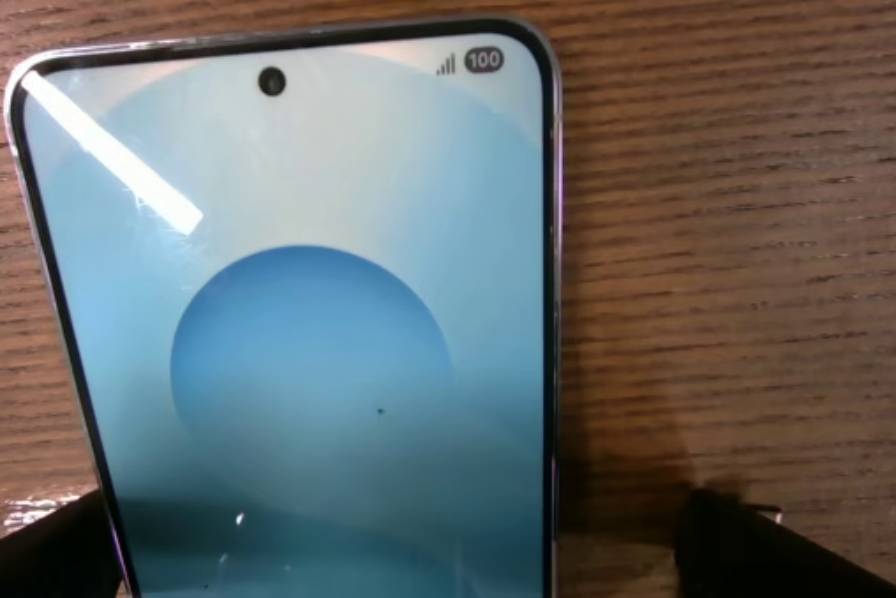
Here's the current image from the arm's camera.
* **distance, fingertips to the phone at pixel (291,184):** 2.3 in
